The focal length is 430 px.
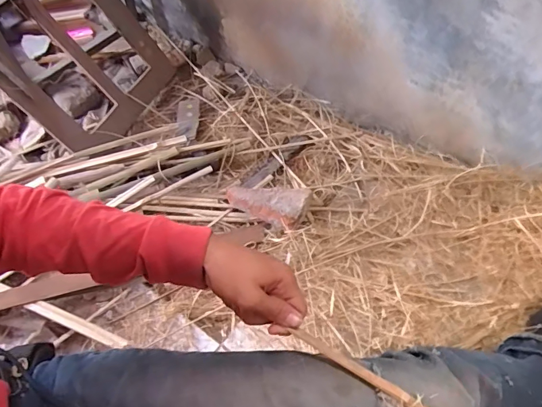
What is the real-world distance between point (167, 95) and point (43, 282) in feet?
2.105

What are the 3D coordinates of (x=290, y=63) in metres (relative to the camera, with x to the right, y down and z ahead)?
(0.051, -0.371, 1.136)

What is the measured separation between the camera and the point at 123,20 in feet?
3.839

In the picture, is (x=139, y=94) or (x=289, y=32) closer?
(x=289, y=32)

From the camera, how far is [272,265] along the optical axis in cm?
44.4

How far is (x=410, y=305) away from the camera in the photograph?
0.849m

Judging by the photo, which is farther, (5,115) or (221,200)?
(5,115)

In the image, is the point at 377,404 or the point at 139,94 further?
the point at 139,94

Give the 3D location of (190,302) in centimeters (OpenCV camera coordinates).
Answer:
(-16.7, 20.6, 89.2)

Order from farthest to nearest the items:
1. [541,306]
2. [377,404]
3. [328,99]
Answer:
[328,99], [541,306], [377,404]

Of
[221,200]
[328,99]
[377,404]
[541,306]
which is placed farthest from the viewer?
[328,99]

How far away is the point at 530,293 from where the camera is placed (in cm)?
85.2

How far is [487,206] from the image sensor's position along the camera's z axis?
3.128ft

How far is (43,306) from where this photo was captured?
2.760 feet

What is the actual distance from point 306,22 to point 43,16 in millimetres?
649

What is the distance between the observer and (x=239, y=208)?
997mm

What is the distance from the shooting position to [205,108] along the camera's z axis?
1.206m

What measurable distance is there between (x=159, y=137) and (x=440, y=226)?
0.739 m

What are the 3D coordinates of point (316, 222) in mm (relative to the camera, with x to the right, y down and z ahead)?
(104, 43, 984)

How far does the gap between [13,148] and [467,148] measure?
1155 millimetres

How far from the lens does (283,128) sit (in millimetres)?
1138

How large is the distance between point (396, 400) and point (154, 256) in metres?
0.268

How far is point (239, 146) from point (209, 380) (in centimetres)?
71.6
